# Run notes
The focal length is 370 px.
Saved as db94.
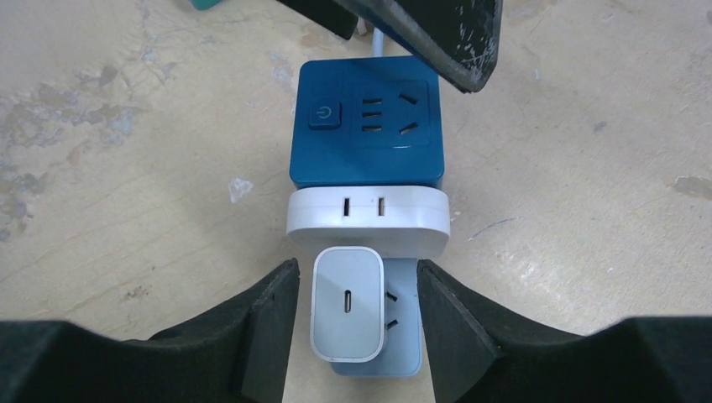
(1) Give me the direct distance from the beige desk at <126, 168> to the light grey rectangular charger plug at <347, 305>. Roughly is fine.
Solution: Approx. 20 cm
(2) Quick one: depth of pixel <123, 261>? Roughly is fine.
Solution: Approx. 23 cm
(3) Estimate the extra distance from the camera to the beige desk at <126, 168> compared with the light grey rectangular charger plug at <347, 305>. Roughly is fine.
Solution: Approx. 11 cm
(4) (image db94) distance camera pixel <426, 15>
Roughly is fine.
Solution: Approx. 9 cm
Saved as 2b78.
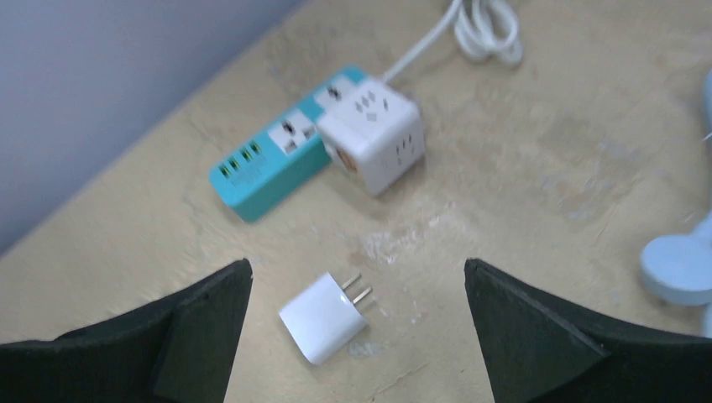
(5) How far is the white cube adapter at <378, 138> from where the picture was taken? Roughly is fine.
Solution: Approx. 25 cm
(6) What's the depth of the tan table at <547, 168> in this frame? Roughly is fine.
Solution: Approx. 27 cm
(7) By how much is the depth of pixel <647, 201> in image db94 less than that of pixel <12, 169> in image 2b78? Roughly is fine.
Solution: 14 cm
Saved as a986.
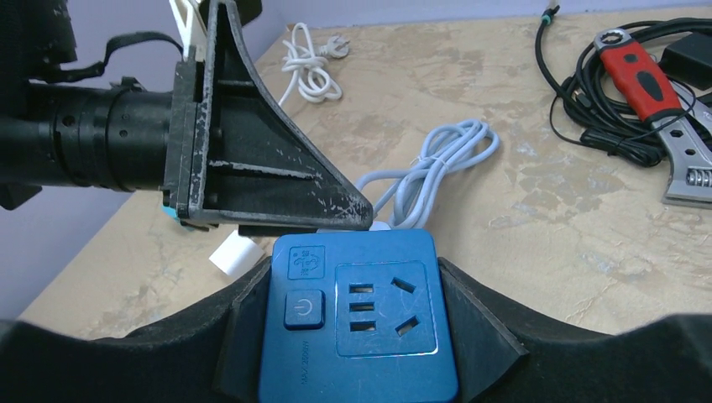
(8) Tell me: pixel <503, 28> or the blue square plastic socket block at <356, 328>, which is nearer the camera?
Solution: The blue square plastic socket block at <356, 328>
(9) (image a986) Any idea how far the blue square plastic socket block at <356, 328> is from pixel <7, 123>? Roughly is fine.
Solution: Approx. 19 cm
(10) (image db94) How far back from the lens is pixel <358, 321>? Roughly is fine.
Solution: Approx. 13 cm
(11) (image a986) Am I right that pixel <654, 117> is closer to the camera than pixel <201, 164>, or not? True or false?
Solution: False
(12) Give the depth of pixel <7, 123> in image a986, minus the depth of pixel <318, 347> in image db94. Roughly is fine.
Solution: 4 cm
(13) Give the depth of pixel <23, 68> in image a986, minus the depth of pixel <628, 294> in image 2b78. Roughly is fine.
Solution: -5 cm
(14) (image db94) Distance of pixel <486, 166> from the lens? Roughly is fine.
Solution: Approx. 23 cm
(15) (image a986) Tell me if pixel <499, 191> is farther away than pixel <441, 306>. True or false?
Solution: True
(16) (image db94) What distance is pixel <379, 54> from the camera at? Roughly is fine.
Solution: Approx. 26 cm
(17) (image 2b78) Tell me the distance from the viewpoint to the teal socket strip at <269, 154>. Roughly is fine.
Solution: Approx. 29 cm
